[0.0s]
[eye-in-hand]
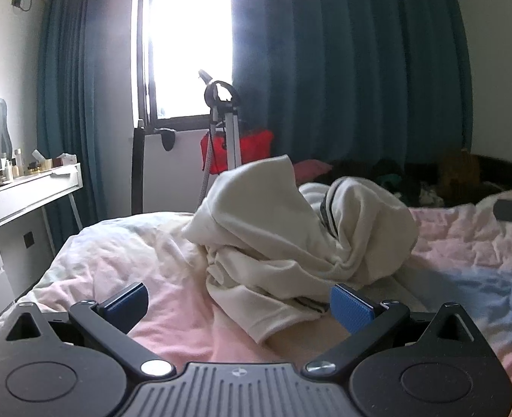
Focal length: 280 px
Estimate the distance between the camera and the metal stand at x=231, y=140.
118.1 cm
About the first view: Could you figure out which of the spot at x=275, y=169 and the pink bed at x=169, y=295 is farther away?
the spot at x=275, y=169
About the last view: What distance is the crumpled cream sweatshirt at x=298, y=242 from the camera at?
42.1 cm
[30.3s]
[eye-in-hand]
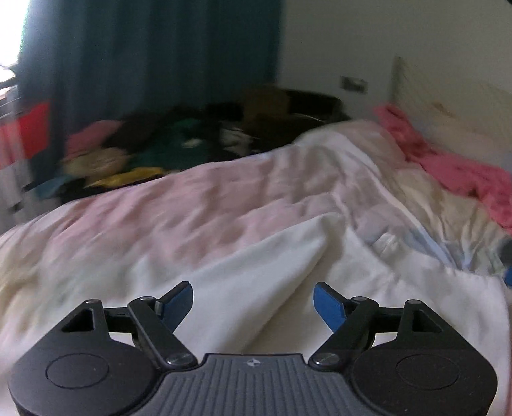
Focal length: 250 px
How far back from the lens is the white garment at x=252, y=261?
29.6 cm
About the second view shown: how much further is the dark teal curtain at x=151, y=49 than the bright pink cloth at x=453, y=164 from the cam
50.3 cm
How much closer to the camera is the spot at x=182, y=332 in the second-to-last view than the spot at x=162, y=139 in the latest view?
71.1 cm
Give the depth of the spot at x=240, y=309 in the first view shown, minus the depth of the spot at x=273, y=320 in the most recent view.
11.6 cm
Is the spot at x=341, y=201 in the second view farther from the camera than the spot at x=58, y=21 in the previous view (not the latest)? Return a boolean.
false
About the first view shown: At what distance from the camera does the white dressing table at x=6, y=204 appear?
91.1 cm
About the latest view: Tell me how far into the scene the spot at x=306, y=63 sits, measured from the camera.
158.3 cm
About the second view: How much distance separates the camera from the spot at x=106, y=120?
111.0 cm
